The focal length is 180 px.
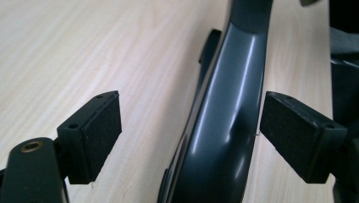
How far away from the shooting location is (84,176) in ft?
0.240

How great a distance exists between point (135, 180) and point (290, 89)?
20.5cm

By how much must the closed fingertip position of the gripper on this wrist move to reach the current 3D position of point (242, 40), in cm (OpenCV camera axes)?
(3.0, -4.0, 0.4)

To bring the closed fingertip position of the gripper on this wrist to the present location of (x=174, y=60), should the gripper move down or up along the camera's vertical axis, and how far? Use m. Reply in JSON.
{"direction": "up", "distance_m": 0.052}

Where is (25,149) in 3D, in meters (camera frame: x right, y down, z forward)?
(-0.054, 0.017, 0.065)

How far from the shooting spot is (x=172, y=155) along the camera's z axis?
0.171 metres

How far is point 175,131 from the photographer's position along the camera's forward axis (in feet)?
0.600

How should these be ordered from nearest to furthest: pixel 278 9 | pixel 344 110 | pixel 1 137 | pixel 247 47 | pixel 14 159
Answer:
pixel 14 159
pixel 247 47
pixel 1 137
pixel 344 110
pixel 278 9

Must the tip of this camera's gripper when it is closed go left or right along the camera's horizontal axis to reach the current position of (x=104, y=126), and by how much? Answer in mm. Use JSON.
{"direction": "left", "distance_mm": 44}

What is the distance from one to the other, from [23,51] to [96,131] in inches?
8.08

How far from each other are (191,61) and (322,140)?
0.180 meters

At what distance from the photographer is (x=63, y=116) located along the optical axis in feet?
0.582

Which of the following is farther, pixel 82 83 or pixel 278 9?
pixel 278 9

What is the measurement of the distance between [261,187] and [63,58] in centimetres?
24.8

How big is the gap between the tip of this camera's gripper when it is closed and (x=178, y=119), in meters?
0.080

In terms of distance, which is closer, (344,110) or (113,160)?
(113,160)

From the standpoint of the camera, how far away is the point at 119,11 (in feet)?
0.839

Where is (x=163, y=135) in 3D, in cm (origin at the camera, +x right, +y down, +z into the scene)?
(-1.6, 3.3, 18.0)

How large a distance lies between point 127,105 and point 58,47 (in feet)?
0.373

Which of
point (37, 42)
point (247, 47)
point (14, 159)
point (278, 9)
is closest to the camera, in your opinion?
point (14, 159)

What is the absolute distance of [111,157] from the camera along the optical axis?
165mm

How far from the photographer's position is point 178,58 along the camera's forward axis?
0.227 metres

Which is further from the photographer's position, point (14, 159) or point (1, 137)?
point (1, 137)

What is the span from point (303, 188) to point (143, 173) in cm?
14.9

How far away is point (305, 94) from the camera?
8.78 inches

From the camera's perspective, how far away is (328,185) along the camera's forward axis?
0.573 ft

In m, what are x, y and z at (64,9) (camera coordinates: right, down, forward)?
(-0.155, -0.124, 0.246)
